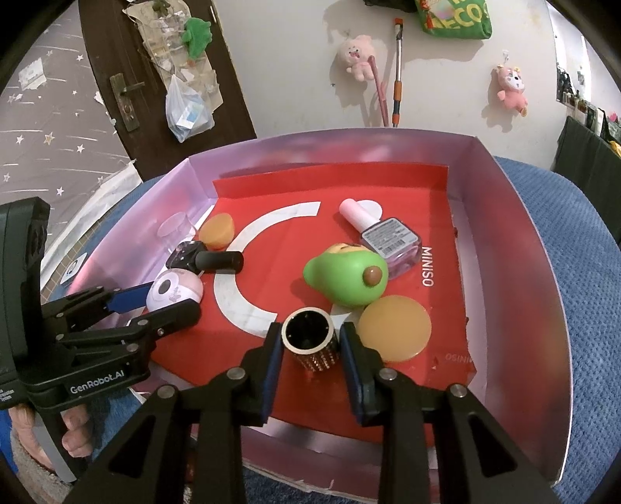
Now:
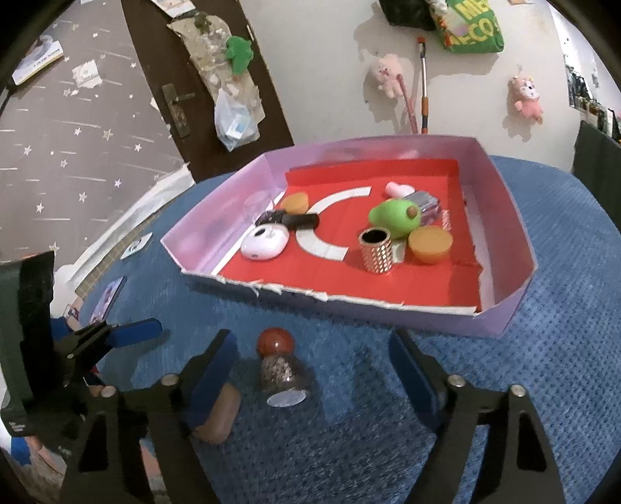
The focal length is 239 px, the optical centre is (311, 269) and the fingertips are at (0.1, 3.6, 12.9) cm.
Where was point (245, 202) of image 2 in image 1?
[162, 226]
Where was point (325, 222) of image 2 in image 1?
[251, 263]
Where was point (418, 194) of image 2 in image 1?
[386, 225]
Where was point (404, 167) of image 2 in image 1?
[369, 173]
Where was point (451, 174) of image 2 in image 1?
[435, 186]
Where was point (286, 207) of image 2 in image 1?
[204, 239]
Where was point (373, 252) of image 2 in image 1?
[303, 362]
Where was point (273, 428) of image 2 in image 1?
out of view
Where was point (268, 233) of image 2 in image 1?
[173, 291]
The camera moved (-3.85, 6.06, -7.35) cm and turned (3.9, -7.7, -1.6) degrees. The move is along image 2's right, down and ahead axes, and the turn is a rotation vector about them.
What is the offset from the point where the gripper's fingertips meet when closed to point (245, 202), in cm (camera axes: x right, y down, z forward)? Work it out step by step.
Same point in image 1: (162, 226)
Lens distortion: too large to triangulate
Depth by eye ≈ 32.5 cm
Right of the camera ≈ -9.6 cm
Down from the camera ≈ -9.7 cm
From the fingertips = (right, down, depth) - fingertips = (-9.6, -9.7, 32.5) - (0.1, 3.6, 12.9) = (-9.7, -13.3, 19.6) cm
Would the fingertips close on that exact spot? no
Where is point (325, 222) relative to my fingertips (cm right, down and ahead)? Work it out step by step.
Same point in image 1: (251, 263)
Lens distortion: small
Corrected for the turn = (251, 263) rotated by (-3.9, 7.7, 1.6) degrees = (284, 278)
Parallax in y = 278 - 222 = 56 px
Pixels from centre = 278 - 269 = 9 px
Depth = (focal length * move down - pixels from centre * move ahead) / parallax = (239 * 6.06 - 9 * (-7.35)) / 56 = (1448.34 - (-66.15)) / 56 = 1514.49 / 56 = 27.0 cm
Right of the camera ≈ 1.6 cm
Down from the camera ≈ -5.5 cm
From the fingertips = (right, down, depth) - fingertips = (1.6, -5.5, 27.0) - (0.1, 3.6, 12.9) = (1.5, -9.1, 14.1) cm
Would the fingertips close on that exact spot? no
